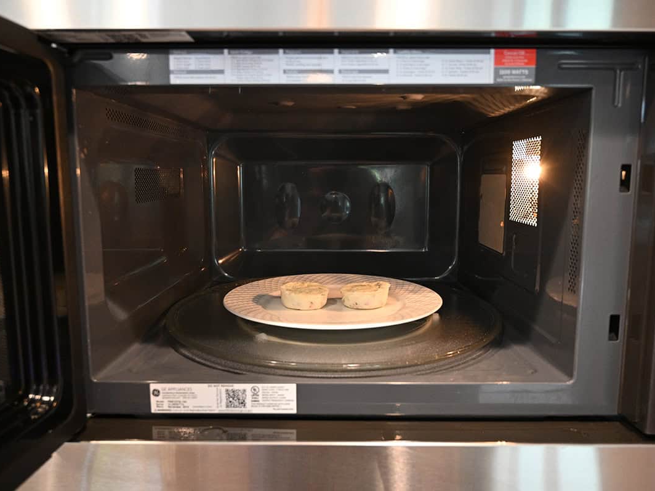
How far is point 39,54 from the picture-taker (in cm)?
53

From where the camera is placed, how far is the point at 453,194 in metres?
1.19

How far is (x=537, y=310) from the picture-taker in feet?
2.53

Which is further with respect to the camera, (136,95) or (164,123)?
(164,123)

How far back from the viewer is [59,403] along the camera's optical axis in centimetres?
57

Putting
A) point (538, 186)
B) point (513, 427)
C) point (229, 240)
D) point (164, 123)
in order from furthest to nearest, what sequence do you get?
point (229, 240)
point (164, 123)
point (538, 186)
point (513, 427)

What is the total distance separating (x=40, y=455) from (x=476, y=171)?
36.0 inches

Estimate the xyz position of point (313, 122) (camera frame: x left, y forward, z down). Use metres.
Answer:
(0.03, 1.06, -0.26)

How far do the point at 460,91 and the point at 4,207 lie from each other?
54 centimetres

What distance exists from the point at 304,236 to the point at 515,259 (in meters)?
0.54

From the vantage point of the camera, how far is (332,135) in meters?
1.15

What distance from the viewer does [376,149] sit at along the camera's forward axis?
1190 mm

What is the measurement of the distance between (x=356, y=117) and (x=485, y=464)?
0.69 m

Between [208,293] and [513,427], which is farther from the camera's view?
[208,293]

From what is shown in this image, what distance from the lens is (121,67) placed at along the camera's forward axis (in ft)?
1.93

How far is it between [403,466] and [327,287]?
456mm

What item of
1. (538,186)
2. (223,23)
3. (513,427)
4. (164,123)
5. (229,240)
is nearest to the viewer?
(223,23)

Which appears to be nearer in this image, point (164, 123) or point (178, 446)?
point (178, 446)

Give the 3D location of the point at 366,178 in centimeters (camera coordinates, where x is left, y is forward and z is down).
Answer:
(-10, 122, -16)

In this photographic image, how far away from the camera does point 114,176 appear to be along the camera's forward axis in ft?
2.37

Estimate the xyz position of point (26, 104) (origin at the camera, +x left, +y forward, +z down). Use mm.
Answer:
(318, 532, -148)

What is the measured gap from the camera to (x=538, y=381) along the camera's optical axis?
64 centimetres

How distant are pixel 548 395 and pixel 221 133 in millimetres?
872
